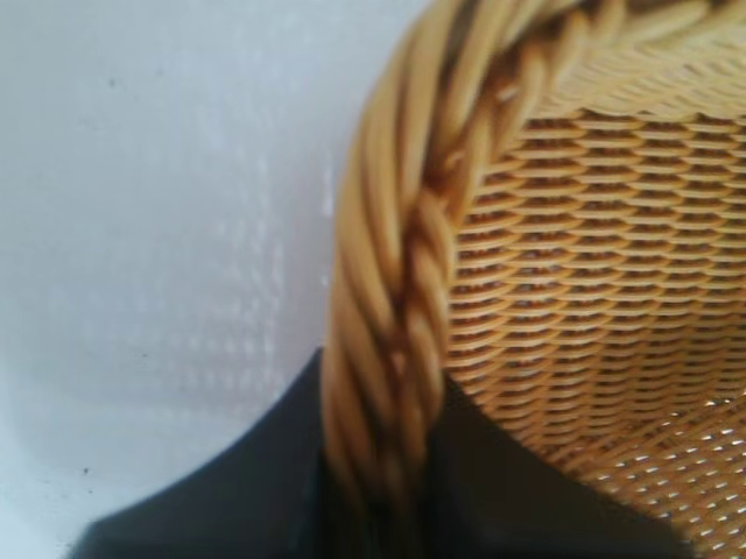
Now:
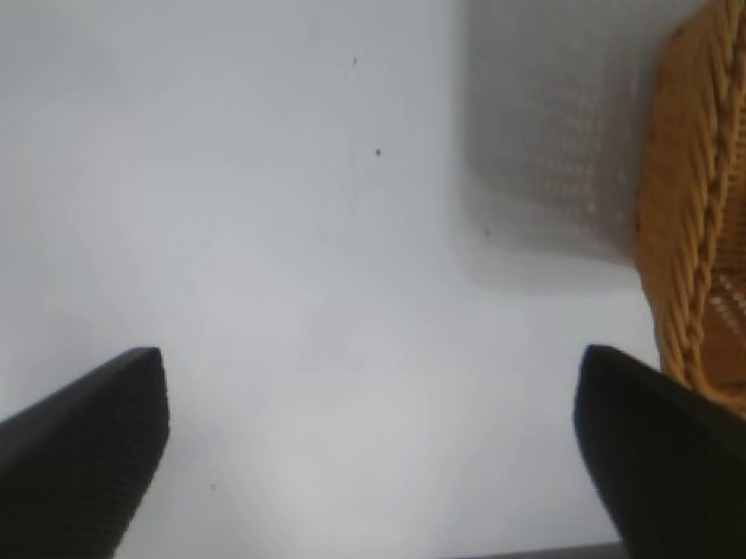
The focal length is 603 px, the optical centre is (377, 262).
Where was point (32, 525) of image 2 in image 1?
on the gripper
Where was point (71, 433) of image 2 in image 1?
on the gripper
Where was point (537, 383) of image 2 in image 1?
out of view
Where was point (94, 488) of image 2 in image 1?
on the gripper
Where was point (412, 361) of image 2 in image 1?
out of view
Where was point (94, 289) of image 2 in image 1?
out of view
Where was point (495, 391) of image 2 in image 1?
out of view
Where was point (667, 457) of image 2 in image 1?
on the gripper
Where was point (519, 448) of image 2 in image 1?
out of view
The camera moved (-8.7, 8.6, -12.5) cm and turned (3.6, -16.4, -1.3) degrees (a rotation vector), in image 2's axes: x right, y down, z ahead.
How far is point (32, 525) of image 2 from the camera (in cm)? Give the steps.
Same point in image 1: it moves with the camera, so can't triangulate
Depth by eye ≈ 7.9 cm
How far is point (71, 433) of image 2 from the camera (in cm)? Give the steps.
Same point in image 1: it moves with the camera, so can't triangulate
Depth by eye ≈ 8.9 cm
